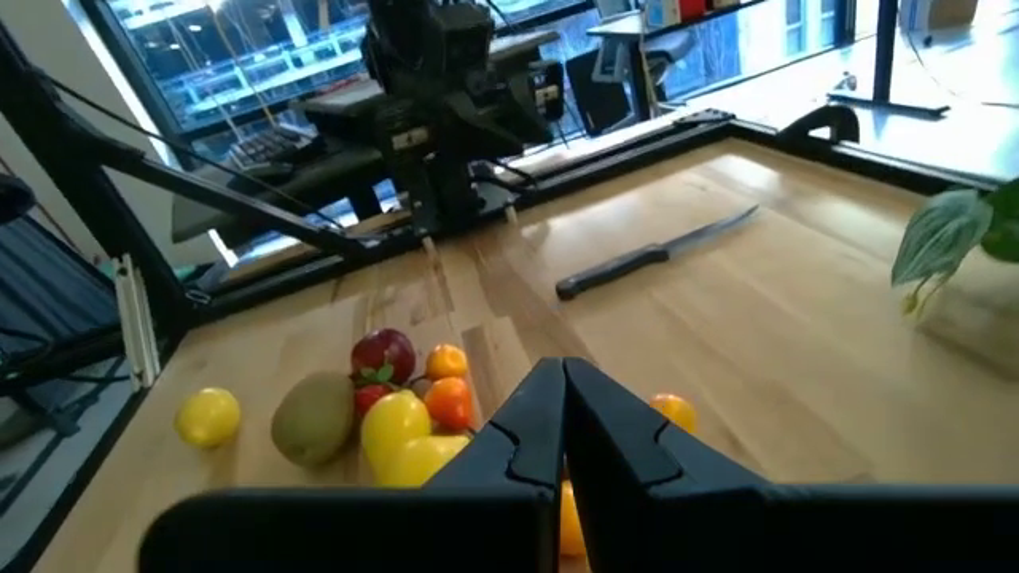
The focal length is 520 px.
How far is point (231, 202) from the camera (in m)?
0.570
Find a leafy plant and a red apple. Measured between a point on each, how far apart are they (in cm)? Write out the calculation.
Leafy plant: at (964, 220), depth ≈ 26.0 cm
Red apple: at (384, 349), depth ≈ 38.3 cm
Gap in the image plane ≈ 33.7 cm
Depth gap = 38.3 − 26.0 = 12.3 cm
Total distance = √(gap in the image plane² + depth gap²) = √(33.7² + 12.3²) = 35.9 cm
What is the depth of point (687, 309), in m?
0.389
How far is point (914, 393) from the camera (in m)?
0.274
